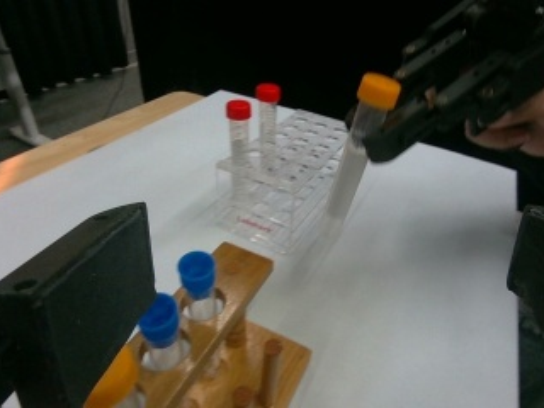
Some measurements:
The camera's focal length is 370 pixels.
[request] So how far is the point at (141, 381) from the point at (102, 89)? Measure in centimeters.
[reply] 247.9 centimeters.
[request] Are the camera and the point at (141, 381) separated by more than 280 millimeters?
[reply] No.
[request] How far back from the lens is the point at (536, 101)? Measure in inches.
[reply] 8.1 inches.
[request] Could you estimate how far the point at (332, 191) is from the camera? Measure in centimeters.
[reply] 23.9 centimeters.
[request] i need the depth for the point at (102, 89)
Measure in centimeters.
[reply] 230.6 centimeters.
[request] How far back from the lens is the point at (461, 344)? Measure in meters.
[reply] 0.273 meters.
